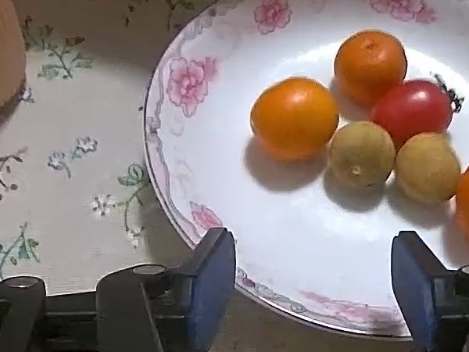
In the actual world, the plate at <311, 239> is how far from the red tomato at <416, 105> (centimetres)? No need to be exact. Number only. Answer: 7
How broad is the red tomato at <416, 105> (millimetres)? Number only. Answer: 30
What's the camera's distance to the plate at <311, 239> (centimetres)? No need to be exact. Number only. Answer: 21
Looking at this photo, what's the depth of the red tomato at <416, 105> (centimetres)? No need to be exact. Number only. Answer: 23
